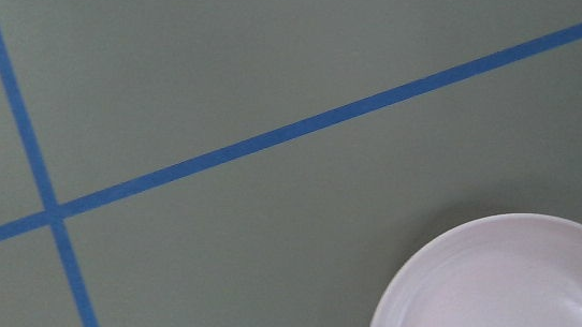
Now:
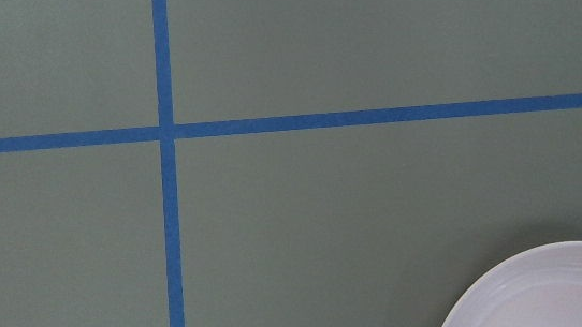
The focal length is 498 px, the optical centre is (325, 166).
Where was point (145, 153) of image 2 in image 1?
[38, 241]
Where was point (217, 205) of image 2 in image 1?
[120, 272]
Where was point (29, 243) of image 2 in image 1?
out of view
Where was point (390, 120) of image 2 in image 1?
[265, 144]
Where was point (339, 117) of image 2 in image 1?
[216, 154]
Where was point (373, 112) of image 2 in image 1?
[247, 140]
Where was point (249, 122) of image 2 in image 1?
[130, 183]
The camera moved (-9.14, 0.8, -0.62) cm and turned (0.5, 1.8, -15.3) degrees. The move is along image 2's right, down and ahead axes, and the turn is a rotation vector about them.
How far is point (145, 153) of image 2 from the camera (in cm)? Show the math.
In image 1: (38, 241)
Lens distortion: small
Corrected for the turn = (38, 241) rotated by (-0.5, -1.8, 15.3) degrees = (6, 165)
Disparity in x = 6 - 145 = -139 px
Pixels from centre = 6 - 325 = -319 px
Depth = (focal length × move right - pixels from centre × move ahead) / disparity = (498 × (-9.14) - (-319) × (-0.62)) / (-139) = (-4551.72 - 197.78) / (-139) = -4749.5 / (-139) = 34.2 cm
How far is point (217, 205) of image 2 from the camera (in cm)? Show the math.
In image 1: (120, 272)
Lens distortion: small
Corrected for the turn = (120, 272) rotated by (-0.5, -1.8, 15.3) degrees = (80, 217)
Disparity in x = 80 - 217 = -137 px
Pixels from centre = 80 - 325 = -245 px
Depth = (focal length × move right - pixels from centre × move ahead) / disparity = (498 × (-9.14) - (-245) × (-0.62)) / (-137) = (-4551.72 - 151.9) / (-137) = -4703.62 / (-137) = 34.3 cm
